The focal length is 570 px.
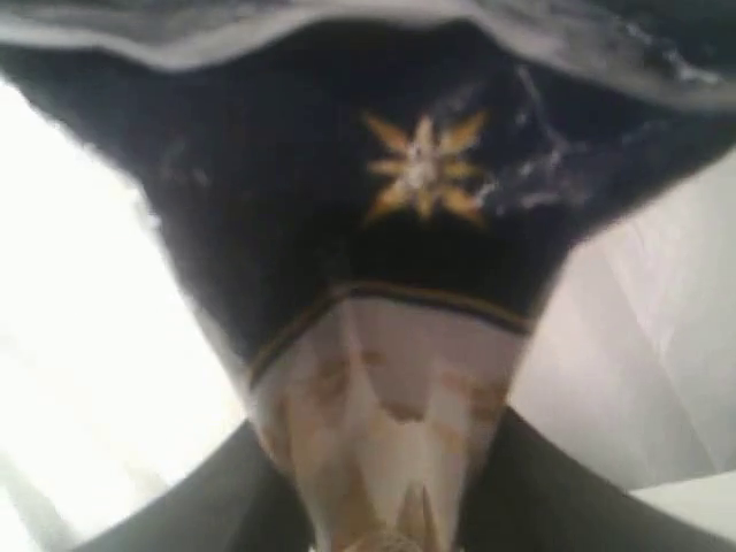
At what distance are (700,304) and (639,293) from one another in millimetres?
59

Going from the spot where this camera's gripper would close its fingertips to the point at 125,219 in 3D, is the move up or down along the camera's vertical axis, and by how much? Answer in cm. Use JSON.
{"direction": "up", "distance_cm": 7.0}

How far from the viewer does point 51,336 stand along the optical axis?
771 millimetres

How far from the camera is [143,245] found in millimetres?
681

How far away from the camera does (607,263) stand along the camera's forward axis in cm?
58.6

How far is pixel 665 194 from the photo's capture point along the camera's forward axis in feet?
1.79

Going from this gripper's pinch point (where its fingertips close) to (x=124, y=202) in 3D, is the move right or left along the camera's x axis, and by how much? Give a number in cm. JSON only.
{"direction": "left", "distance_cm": 27.9}

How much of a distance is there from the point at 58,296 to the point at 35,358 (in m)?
0.12

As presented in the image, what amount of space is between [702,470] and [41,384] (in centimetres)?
87.8

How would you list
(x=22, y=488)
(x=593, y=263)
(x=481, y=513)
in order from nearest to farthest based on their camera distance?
(x=481, y=513), (x=593, y=263), (x=22, y=488)

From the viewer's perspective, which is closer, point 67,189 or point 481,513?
point 481,513

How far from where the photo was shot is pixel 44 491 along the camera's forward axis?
94.4 cm

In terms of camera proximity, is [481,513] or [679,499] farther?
[679,499]

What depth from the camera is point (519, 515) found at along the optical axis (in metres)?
0.07

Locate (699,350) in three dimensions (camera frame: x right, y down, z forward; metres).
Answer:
(0.357, 0.106, 0.613)

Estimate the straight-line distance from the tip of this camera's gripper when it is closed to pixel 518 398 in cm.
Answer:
62.0

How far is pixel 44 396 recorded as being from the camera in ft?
2.73

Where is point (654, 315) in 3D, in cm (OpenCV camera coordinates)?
(30.3, 6.8, 60.1)

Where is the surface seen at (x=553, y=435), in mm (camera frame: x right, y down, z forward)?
(233, 229, 711)

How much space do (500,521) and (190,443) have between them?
0.85 metres

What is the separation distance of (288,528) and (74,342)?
32.00 inches

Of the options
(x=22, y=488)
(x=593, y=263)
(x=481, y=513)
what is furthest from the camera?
(x=22, y=488)

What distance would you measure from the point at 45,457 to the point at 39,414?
9.7 centimetres

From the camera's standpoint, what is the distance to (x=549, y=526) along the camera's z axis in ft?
0.21

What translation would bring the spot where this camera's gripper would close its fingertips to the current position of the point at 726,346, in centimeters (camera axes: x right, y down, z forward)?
(38.0, 6.9, 48.4)

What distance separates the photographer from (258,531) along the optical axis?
60mm
